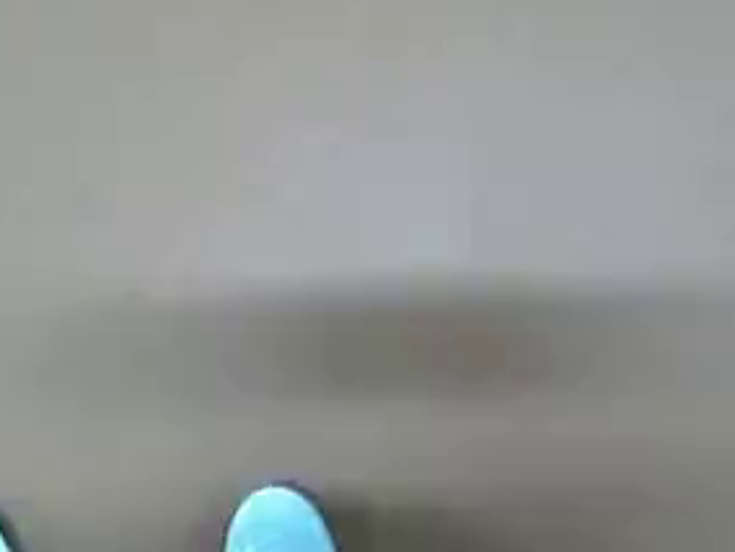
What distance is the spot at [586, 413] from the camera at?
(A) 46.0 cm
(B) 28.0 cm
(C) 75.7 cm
B
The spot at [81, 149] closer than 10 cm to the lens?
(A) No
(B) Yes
A
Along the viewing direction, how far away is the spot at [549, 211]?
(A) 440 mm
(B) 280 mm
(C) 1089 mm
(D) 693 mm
B
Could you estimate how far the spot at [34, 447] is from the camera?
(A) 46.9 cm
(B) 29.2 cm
B
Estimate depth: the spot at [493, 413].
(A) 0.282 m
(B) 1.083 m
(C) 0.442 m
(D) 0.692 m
A
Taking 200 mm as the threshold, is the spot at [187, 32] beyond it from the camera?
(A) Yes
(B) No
A
